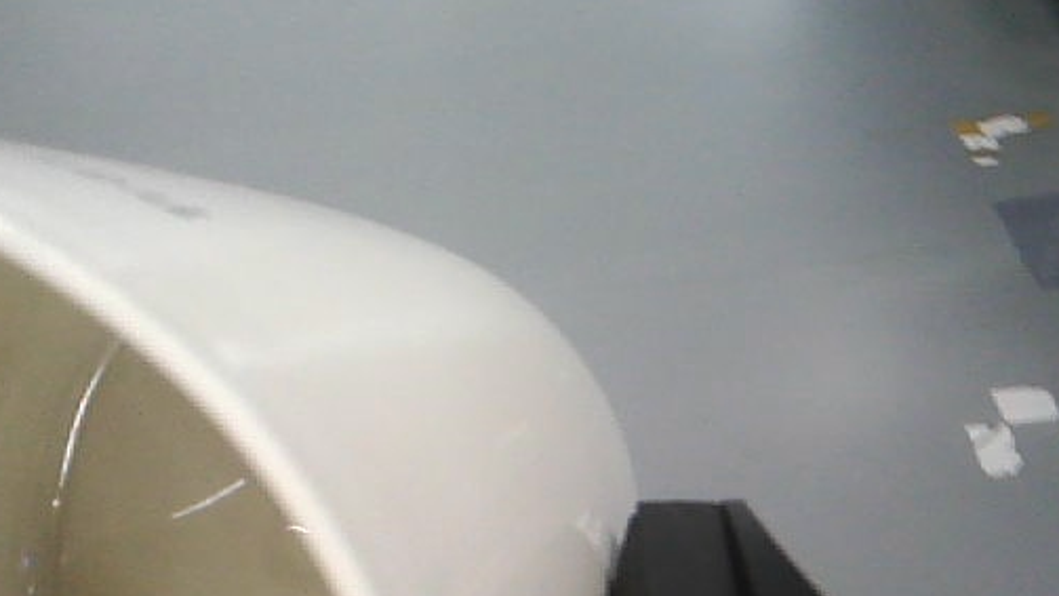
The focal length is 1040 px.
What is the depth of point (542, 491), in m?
0.12
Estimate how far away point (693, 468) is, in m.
1.27
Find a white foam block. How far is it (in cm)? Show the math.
Position in the image: (1024, 405)
Edge pixels: (996, 405), (1057, 405)
Apparent size = 1057 - 996 = 61 px
True size ≈ 7.0 cm
Depth = focal length × true size / apparent size = 1040 × 7.0 / 61 = 119.3 cm
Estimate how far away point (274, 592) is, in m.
0.19
